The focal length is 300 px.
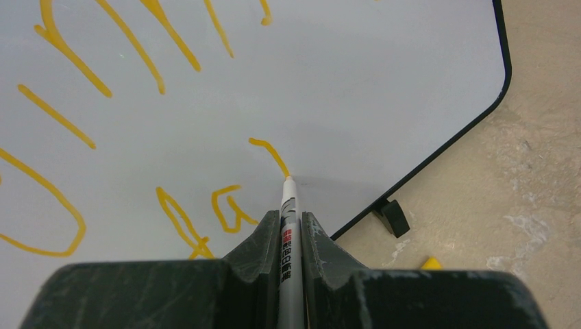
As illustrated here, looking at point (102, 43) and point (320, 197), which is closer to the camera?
point (102, 43)

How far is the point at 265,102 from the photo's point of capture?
163 mm

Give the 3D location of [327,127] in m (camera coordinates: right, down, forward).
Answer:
(0.019, -0.026, 0.183)

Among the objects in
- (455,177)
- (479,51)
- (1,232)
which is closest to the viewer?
(1,232)

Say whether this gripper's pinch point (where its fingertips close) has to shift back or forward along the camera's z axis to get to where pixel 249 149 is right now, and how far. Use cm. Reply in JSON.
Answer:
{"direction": "forward", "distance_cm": 2.5}

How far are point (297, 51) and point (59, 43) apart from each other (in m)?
0.106

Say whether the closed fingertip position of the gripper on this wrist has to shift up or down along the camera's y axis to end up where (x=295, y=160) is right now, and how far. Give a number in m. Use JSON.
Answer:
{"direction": "up", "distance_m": 0.031}

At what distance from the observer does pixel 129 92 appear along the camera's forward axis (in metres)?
0.140

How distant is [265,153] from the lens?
0.177m

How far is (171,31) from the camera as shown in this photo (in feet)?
0.444

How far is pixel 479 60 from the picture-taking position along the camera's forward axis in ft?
0.639

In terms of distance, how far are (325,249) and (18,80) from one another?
145 millimetres

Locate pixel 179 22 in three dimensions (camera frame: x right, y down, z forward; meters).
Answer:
(-0.053, -0.067, 0.134)

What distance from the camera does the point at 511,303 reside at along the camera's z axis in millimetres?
32

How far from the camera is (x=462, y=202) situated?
23.8cm

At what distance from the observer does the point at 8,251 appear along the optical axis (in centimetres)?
15.7

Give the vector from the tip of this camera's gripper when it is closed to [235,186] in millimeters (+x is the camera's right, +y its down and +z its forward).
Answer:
(-35, -15, 33)

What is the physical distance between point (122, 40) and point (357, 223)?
20.2 centimetres

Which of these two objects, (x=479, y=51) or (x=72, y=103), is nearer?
(x=72, y=103)

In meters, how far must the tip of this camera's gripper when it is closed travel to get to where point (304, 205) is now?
0.056

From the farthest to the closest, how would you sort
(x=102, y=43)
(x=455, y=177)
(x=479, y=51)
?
(x=455, y=177)
(x=479, y=51)
(x=102, y=43)

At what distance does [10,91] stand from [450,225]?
28.0 centimetres

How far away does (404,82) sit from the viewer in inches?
7.31

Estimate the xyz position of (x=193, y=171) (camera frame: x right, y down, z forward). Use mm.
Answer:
(-58, 1, 168)

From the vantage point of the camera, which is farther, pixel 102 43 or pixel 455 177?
pixel 455 177

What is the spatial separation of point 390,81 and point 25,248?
227 millimetres

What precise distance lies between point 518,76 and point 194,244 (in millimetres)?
289
